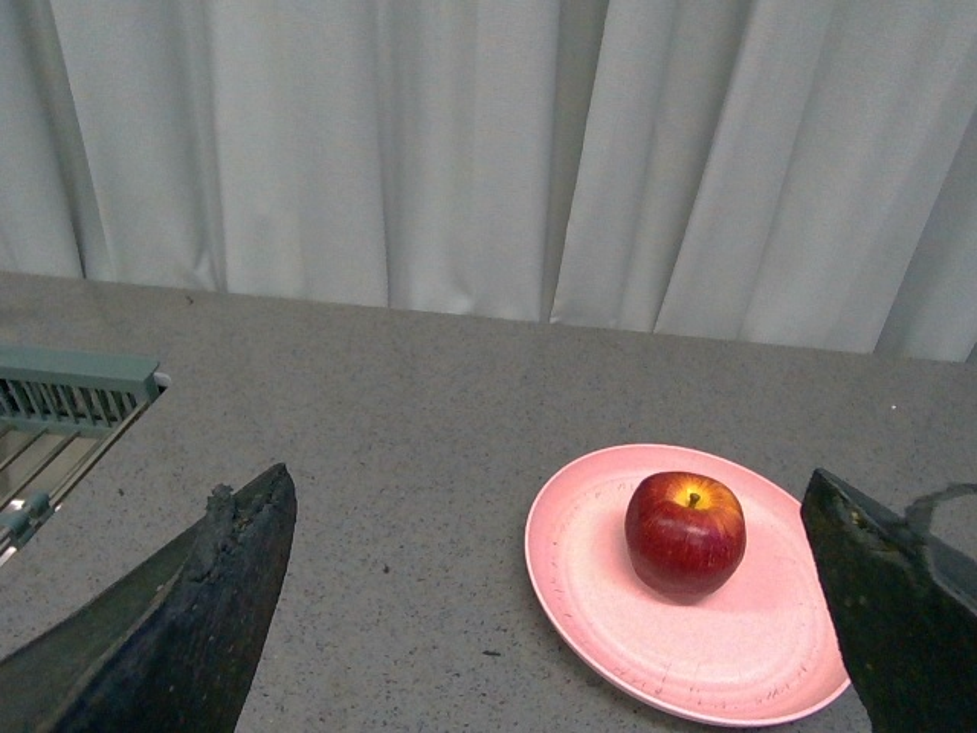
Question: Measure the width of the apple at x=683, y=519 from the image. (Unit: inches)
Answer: About 2.9 in

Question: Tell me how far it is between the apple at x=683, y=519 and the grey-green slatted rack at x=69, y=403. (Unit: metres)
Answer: About 0.595 m

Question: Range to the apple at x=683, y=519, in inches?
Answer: About 15.0 in

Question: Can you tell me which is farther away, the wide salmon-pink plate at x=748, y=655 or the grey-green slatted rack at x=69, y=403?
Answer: The grey-green slatted rack

